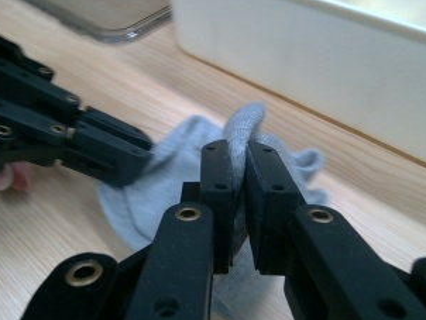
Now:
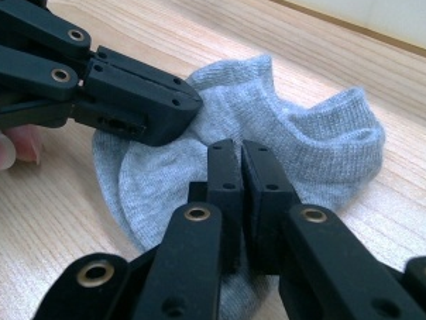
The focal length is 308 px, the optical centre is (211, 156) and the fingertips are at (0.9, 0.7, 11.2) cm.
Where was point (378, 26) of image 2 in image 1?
[288, 94]
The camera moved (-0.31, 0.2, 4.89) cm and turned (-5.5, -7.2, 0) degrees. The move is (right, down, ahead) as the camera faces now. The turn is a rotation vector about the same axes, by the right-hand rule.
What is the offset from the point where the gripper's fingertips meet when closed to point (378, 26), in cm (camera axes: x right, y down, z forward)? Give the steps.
In image 1: (288, 94)
Lens distortion: small
With the camera's turn undone = (288, 94) rotated by (5.5, 7.2, 0) degrees = (333, 59)
Disparity in x = 333 - 378 = -45 px
Pixels from centre = 333 - 211 = 122 px
Depth = (focal length * move right - pixels from centre * move ahead) / disparity = (308 * (-0.31) - 122 * 4.89) / (-45) = (-95.48 - 596.58) / (-45) = -692.06 / (-45) = 15.4 cm
Right of the camera ≈ 8.5 cm
Down from the camera ≈ -6.6 cm
Offset = (right, down, depth) - fingertips = (8.5, -6.6, 15.4) - (0.9, 0.7, 11.2) = (7.6, -7.3, 4.2) cm
Would the fingertips close on that exact spot? no
